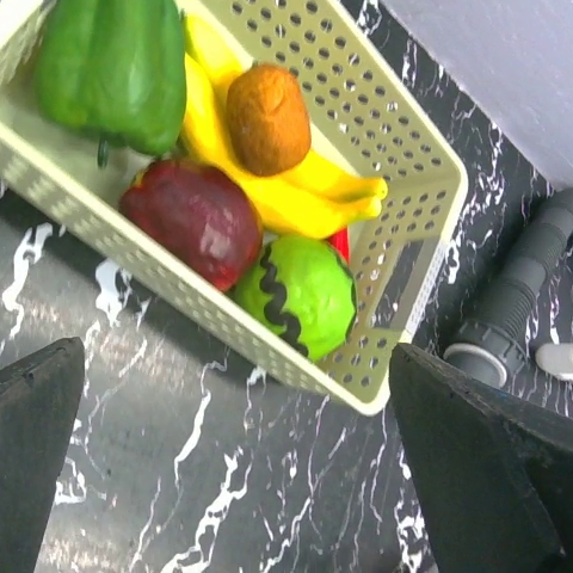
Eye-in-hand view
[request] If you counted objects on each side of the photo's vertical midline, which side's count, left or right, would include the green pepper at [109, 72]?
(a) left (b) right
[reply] a
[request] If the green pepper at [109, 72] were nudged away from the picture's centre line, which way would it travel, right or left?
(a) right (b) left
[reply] b
